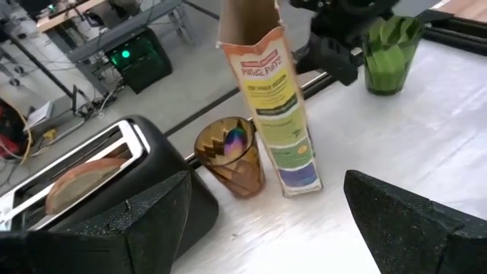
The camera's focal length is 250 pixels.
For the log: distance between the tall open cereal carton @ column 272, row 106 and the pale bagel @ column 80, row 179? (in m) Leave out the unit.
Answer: 0.210
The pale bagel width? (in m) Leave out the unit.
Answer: 0.028
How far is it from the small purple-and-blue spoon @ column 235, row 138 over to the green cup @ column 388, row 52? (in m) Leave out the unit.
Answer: 0.285
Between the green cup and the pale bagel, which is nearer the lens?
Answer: pale bagel
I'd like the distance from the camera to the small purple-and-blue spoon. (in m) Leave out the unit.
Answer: 0.339
